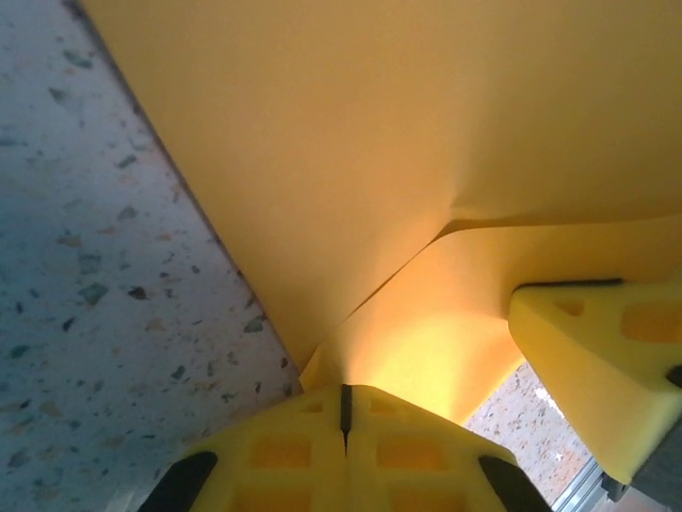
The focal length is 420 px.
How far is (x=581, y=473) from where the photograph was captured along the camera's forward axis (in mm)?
246

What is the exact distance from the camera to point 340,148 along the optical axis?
6.8 cm

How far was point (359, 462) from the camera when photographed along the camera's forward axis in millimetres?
61

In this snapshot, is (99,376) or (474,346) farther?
(474,346)

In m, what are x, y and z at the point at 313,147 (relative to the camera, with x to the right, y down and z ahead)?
(-0.004, -0.017, 0.065)

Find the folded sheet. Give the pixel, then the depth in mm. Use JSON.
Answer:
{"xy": [373, 160], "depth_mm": 72}

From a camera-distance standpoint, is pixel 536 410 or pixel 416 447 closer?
pixel 416 447

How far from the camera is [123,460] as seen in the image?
6.9cm

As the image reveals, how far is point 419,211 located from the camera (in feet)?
0.27

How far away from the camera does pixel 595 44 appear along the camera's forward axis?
0.08m

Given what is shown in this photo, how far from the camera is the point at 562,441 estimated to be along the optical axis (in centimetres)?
20.3

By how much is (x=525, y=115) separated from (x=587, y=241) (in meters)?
0.03

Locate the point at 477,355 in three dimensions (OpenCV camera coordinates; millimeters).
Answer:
(36, 27, 109)

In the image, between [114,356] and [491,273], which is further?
[491,273]

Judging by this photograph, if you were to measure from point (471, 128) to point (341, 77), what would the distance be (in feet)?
0.10

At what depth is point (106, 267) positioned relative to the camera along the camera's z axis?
0.06m

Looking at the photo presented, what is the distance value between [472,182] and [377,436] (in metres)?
0.05
